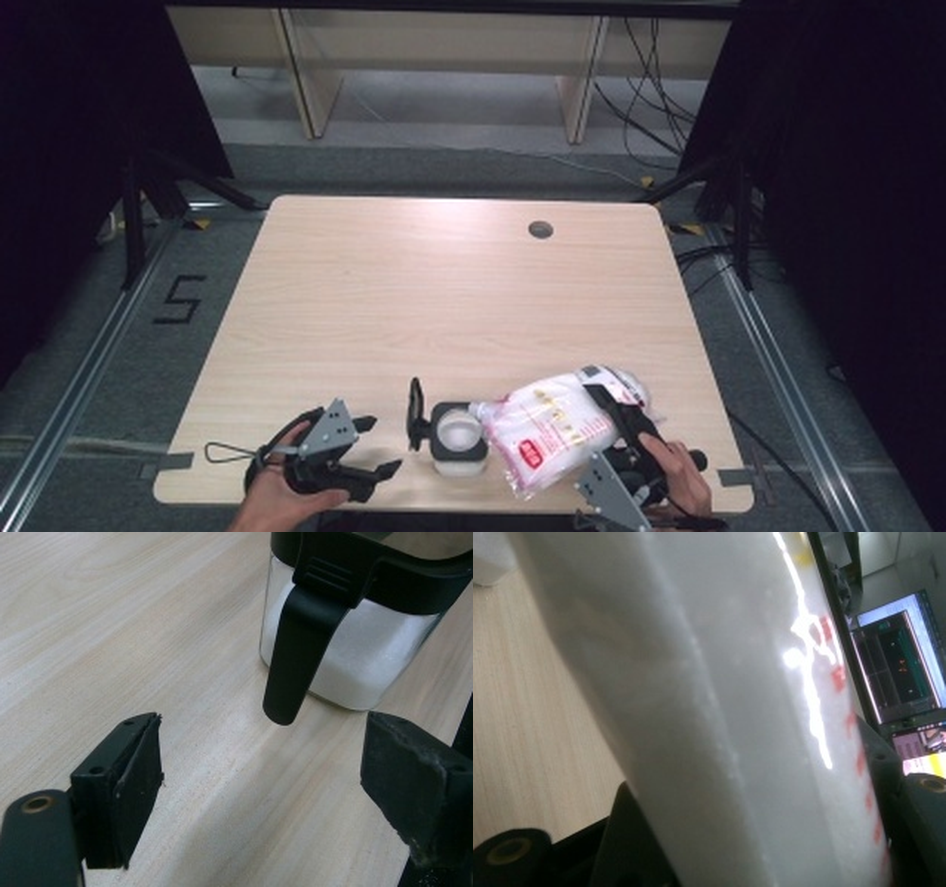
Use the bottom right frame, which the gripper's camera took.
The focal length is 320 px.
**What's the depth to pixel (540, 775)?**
17.9 centimeters

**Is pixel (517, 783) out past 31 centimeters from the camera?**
No

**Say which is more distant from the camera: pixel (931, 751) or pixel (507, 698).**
Pixel (931, 751)

